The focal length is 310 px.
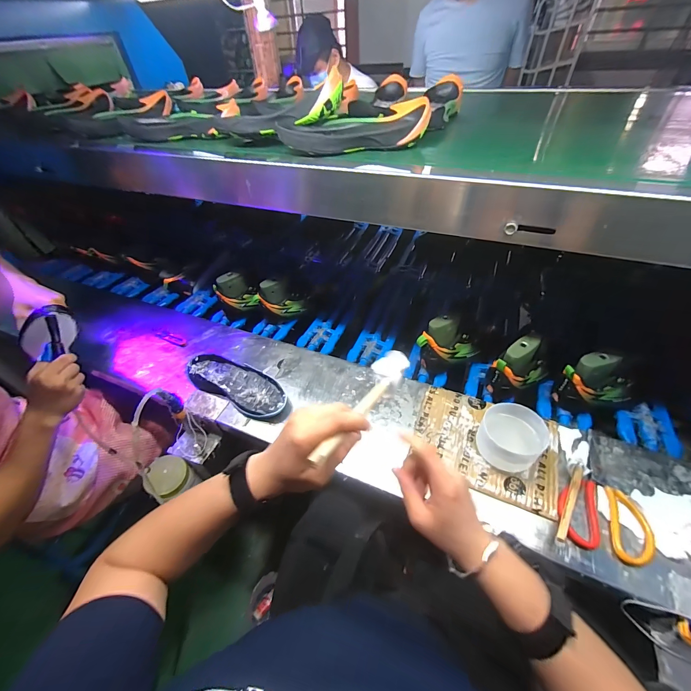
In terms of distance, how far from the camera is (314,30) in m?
1.35

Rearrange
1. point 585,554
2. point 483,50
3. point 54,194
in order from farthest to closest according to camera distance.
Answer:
point 483,50 > point 54,194 > point 585,554

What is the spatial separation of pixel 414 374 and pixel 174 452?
53.7 centimetres

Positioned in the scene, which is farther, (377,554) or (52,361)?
(52,361)

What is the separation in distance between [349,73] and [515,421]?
1.71 metres

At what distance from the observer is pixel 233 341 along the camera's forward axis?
0.77 m

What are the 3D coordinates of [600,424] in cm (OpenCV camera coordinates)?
(58.5, 18.0, 71.0)

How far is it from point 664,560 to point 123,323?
1183mm

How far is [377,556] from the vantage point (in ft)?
1.46

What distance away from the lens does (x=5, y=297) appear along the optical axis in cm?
63.8

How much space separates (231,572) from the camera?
3.639 feet

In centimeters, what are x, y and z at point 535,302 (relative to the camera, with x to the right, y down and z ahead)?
(55.6, -12.5, 90.6)

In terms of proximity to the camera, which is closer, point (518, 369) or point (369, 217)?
point (518, 369)

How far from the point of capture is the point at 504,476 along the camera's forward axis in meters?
0.51

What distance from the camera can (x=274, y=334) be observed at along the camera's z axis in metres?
0.84

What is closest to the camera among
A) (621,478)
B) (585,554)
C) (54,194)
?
(585,554)

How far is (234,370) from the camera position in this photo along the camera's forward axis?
68.4 centimetres

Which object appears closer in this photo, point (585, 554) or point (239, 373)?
point (585, 554)

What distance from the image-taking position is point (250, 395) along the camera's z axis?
636 millimetres

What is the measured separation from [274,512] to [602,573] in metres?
1.03

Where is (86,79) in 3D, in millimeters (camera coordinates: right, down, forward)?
(-1050, -1077, 1253)

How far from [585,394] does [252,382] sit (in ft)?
2.17

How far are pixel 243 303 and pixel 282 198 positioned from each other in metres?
0.47
